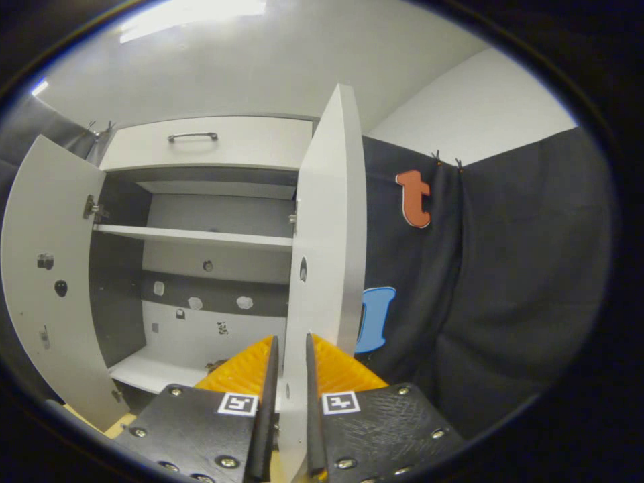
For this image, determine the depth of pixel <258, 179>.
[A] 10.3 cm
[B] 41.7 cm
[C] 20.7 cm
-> [B] 41.7 cm
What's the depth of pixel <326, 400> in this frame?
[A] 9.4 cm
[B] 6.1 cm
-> [B] 6.1 cm
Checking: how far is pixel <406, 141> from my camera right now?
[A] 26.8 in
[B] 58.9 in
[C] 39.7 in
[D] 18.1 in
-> [B] 58.9 in
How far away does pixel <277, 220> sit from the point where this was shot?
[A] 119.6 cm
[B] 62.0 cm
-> [B] 62.0 cm
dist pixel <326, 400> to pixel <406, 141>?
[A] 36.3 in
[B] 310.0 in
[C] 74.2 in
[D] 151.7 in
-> [C] 74.2 in
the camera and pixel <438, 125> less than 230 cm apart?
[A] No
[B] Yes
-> [B] Yes
